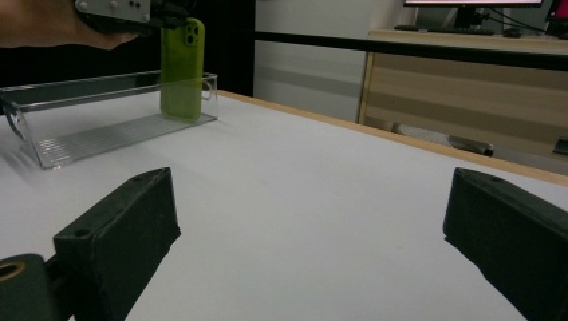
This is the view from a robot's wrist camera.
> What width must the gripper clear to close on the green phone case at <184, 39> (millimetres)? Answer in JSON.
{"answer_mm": 64}
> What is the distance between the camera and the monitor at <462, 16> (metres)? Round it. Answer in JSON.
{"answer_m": 1.57}
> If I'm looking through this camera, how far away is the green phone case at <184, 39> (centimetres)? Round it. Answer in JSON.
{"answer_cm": 43}
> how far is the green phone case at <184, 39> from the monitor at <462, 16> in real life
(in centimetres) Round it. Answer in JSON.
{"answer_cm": 170}
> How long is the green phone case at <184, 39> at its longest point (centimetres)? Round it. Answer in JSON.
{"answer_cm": 13}
